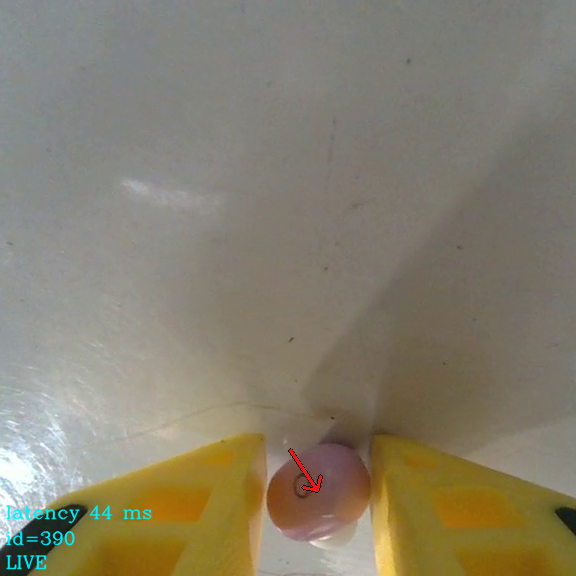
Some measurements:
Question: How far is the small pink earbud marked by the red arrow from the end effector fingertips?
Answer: 1.0 centimetres

